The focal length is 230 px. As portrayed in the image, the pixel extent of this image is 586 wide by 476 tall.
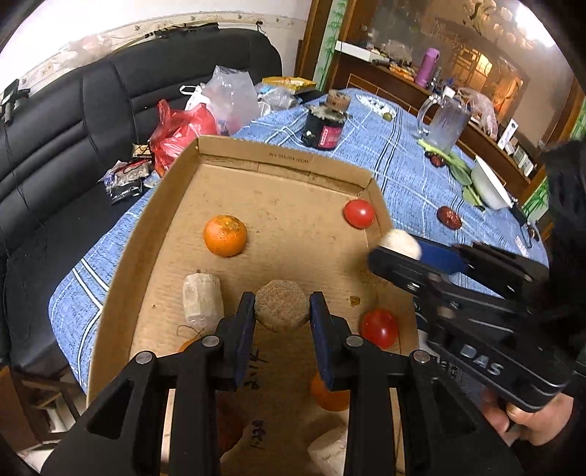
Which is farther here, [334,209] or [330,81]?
[330,81]

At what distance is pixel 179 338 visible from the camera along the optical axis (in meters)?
0.132

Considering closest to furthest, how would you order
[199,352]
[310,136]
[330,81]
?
[199,352]
[310,136]
[330,81]

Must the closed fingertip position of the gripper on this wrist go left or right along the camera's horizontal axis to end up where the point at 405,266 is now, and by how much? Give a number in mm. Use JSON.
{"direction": "right", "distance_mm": 69}

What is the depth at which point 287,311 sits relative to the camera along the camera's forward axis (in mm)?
108

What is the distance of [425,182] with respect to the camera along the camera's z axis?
321mm

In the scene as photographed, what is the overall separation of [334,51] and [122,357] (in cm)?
146.0

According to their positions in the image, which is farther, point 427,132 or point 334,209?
point 427,132

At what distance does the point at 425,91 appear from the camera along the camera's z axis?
0.689 m

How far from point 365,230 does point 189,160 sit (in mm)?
198

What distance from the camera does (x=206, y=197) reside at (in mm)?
208

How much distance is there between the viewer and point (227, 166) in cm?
23.7

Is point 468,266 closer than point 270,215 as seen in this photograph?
Yes

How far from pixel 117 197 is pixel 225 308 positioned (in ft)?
2.227

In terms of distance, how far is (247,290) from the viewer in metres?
0.164

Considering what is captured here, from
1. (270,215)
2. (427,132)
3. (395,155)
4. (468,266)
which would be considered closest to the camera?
(468,266)

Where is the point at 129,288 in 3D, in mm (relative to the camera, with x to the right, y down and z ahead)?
(-104, 33, 126)

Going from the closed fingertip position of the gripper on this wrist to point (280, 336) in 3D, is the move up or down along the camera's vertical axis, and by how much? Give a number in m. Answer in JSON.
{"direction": "down", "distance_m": 0.033}

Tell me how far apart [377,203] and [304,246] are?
95mm

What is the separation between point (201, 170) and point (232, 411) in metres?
0.227

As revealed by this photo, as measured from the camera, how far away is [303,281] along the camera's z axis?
0.179 metres

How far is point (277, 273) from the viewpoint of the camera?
178mm

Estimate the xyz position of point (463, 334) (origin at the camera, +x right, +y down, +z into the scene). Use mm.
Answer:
(67, 35, 58)

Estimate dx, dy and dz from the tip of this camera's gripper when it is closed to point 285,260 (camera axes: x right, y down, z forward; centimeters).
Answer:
(0.3, -1.8, 5.6)

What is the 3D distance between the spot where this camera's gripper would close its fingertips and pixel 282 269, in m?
0.052

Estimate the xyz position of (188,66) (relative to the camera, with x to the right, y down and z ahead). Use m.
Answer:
(-0.405, -0.746, 0.695)

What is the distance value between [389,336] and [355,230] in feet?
0.389
